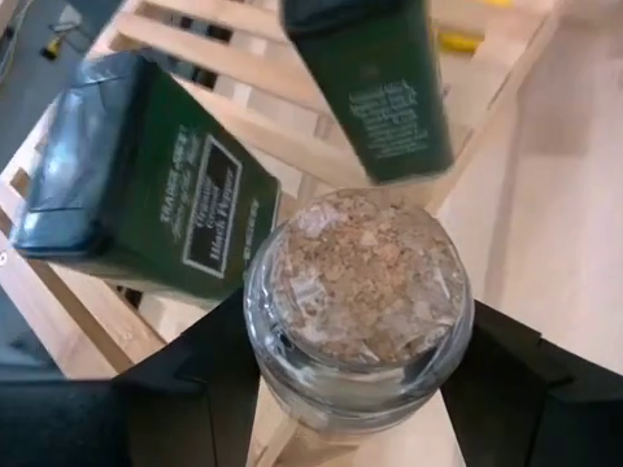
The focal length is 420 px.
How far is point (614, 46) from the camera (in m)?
0.308
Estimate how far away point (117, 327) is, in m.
0.187
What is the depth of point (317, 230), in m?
0.075
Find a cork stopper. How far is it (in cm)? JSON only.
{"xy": [370, 278], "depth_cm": 7.0}
